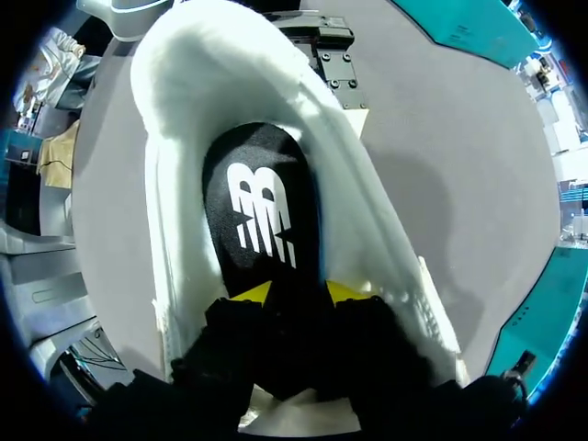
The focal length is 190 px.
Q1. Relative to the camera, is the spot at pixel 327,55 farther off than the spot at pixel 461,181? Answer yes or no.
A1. no

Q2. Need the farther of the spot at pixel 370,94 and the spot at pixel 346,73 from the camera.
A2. spot at pixel 370,94

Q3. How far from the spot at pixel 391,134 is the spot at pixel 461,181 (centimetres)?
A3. 8.2

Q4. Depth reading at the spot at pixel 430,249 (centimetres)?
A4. 13.1

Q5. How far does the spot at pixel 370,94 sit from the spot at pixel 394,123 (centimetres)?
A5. 3.3

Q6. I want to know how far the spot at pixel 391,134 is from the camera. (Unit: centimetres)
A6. 13.5

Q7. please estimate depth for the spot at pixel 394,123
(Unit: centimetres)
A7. 13.5

